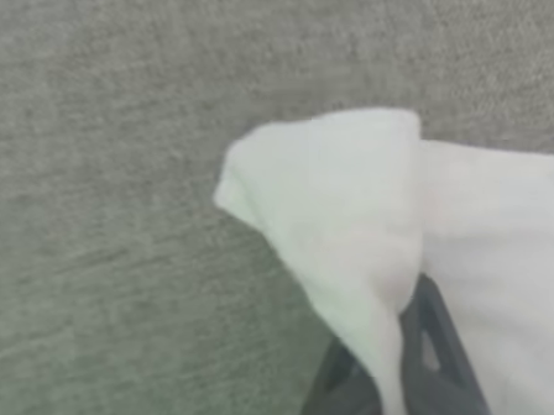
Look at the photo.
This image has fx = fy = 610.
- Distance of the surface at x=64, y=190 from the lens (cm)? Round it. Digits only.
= 12
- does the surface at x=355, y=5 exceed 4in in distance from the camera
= yep
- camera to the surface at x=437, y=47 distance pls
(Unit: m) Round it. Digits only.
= 0.12
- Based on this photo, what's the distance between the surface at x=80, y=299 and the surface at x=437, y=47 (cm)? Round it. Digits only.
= 8
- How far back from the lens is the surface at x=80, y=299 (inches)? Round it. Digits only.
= 5
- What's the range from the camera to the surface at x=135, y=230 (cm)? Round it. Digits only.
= 12
